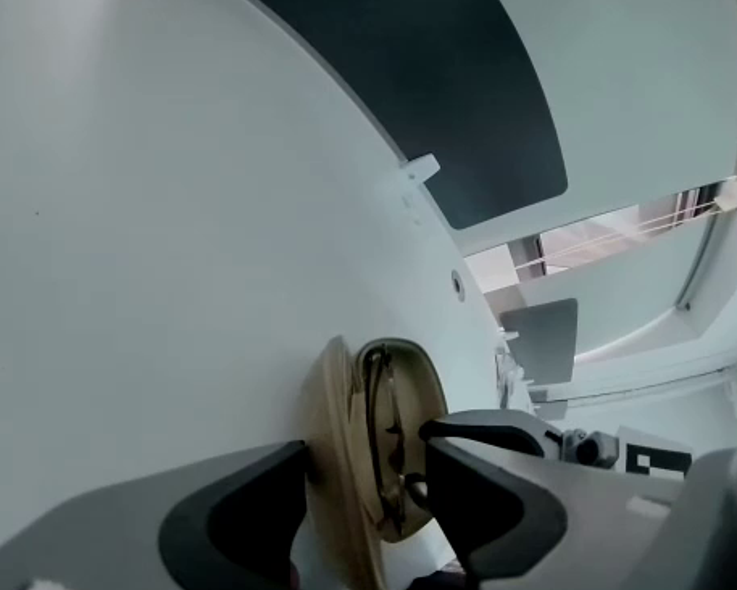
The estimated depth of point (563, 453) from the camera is 11.7 cm.
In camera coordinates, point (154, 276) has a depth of 11.2 cm.
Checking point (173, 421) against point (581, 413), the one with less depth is point (173, 421).
